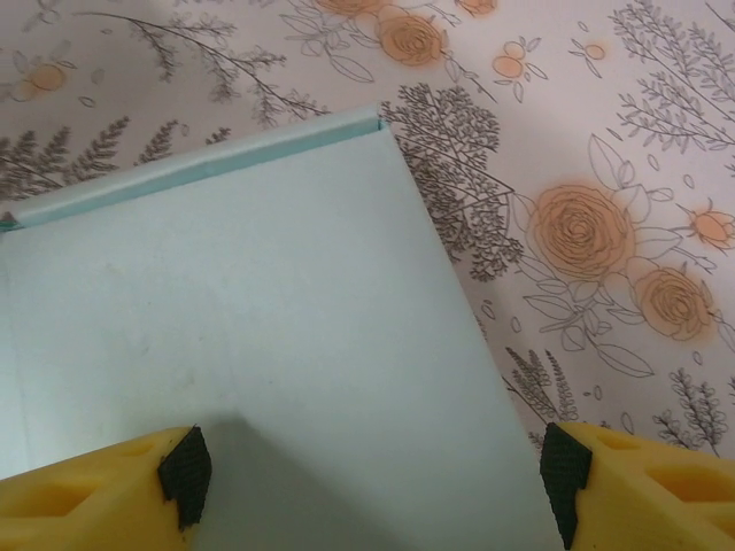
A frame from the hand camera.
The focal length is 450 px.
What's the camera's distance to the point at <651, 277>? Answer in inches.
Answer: Around 6.5 inches.
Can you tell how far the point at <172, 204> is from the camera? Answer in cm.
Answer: Somewhere near 11.3 centimetres.
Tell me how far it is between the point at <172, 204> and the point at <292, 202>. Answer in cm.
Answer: About 3.0 centimetres apart.
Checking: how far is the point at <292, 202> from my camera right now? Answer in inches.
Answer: The point at <292, 202> sits about 4.5 inches away.
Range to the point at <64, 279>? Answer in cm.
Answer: Somewhere near 10.7 centimetres.
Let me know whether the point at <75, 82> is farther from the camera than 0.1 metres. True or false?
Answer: True
